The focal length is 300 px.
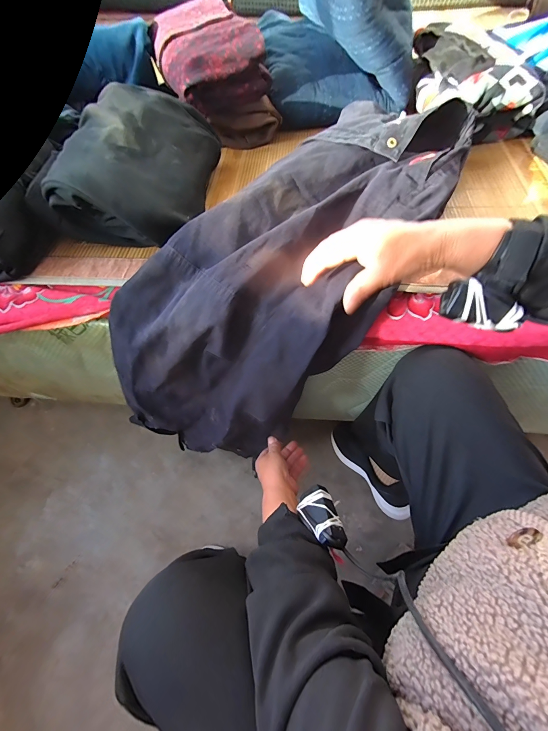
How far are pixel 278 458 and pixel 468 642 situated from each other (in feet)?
1.050

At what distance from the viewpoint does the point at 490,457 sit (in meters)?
0.343

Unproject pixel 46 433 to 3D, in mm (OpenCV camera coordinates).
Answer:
(-648, 193, 865)

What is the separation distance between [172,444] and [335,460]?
0.438m

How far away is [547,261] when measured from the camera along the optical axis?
0.821 ft

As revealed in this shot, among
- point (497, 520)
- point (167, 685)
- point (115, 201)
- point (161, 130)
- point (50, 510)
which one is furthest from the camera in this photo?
point (50, 510)

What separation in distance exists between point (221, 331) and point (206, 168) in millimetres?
274

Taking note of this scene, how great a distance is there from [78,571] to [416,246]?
0.926 m

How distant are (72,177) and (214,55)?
0.339 metres

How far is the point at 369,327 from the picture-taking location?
387 mm

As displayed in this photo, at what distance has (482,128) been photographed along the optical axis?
55.3 cm

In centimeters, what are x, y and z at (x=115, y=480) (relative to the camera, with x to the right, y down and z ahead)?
(-41.6, 30.0, 79.6)

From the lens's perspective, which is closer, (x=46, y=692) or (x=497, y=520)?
(x=497, y=520)

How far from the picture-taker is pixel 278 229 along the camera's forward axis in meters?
0.363

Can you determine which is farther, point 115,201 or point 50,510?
point 50,510

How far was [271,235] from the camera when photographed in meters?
0.362

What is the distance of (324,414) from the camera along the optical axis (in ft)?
2.189

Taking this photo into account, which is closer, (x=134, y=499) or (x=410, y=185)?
(x=410, y=185)

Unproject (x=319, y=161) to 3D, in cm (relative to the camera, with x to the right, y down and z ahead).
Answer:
(6.4, -28.4, 42.3)

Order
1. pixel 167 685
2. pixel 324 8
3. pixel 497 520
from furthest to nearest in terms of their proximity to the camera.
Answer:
1. pixel 324 8
2. pixel 167 685
3. pixel 497 520

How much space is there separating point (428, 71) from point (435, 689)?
89.1cm

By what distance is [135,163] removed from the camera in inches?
15.53

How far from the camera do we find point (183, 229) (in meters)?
0.373
